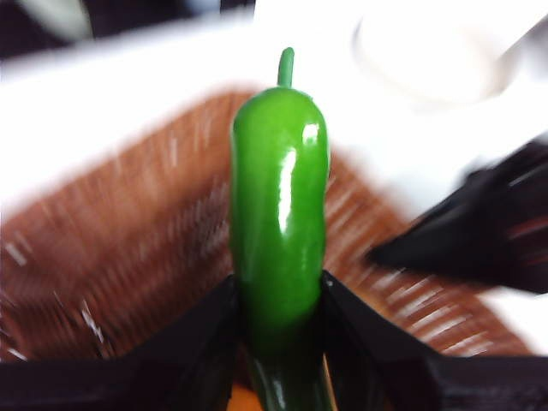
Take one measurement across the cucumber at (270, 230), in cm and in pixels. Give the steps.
Physical size ≈ 2.8 cm
Opposite edges: (229, 231), (324, 229)
Size in pixels = √((324 - 229)² + (231 - 229)²) = 95 px
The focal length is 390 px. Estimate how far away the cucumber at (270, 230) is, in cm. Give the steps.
Distance = focal length × physical size / size in pixels = 390 × 2.8 / 95 = 11.5 cm
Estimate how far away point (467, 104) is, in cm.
50.5
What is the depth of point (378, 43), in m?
0.534
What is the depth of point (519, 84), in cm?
55.9
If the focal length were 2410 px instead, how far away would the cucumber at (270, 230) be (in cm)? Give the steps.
Distance = focal length × physical size / size in pixels = 2410 × 2.8 / 95 = 71.0 cm
